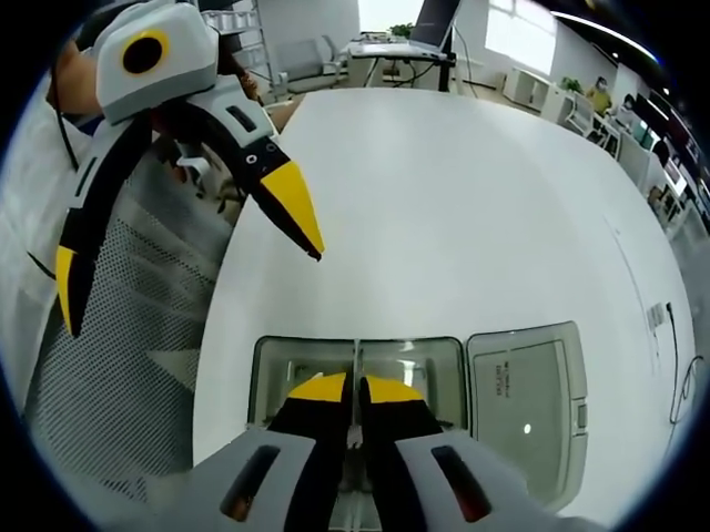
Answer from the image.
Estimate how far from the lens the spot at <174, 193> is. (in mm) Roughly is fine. 171 millimeters
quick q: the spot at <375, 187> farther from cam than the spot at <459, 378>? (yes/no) yes
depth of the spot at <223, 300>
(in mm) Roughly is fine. 191 millimeters
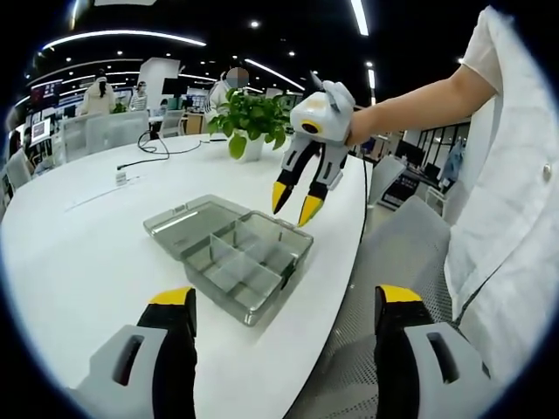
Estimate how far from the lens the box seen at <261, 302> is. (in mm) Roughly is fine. 167 millimeters
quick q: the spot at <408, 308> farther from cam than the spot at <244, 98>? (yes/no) no
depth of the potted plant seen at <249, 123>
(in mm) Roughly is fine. 638 millimeters
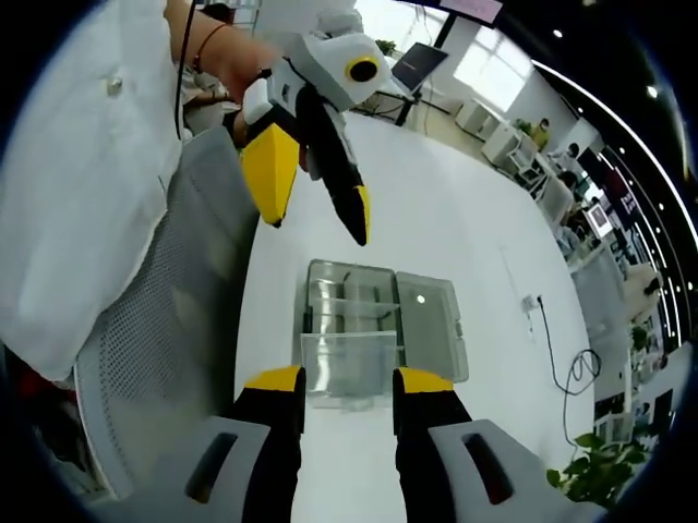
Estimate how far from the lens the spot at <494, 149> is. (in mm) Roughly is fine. 2902 millimeters
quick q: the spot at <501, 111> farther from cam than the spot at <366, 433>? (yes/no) yes
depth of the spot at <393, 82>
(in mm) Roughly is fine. 733 millimeters
